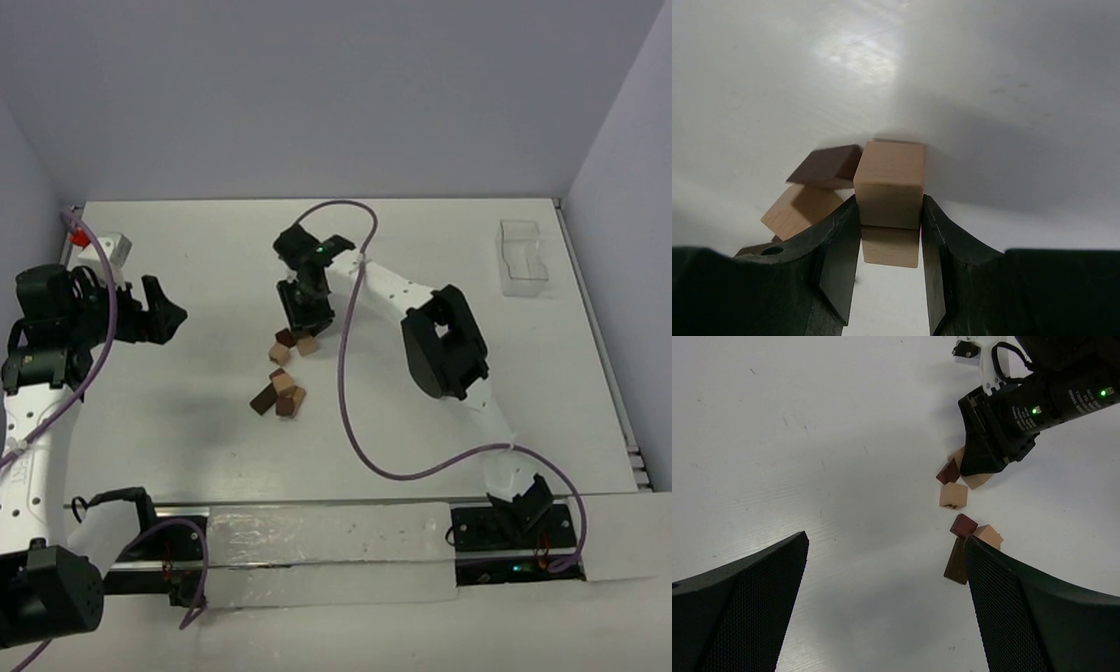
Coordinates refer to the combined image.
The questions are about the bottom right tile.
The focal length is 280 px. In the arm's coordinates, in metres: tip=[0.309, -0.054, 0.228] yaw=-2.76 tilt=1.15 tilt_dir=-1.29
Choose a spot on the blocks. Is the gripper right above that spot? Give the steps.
Blocks: pixel (952, 495)
Where the gripper would land: (853, 560)
Error right in the image ≈ 0.133 m
Error up in the image ≈ 0.093 m
Image right, in the arm's axes = (cos(yaw), sin(yaw)) = (cos(-2.76), sin(-2.76)) = (-0.928, -0.372)
Image up, in the arm's axes = (-sin(yaw), cos(yaw)) = (0.372, -0.928)
Move = error right × image right + error up × image up = 0.133 × (-0.928, -0.372) + 0.093 × (0.372, -0.928) = (-0.089, -0.136) m
Goal = tip + move = (0.309, -0.054) + (-0.089, -0.136) = (0.220, -0.190) m
Distance to move = √((-0.089)² + (-0.136)²) = 0.163 m
Lined up (within 0.02 m)? 0.163 ≥ 0.02, so no
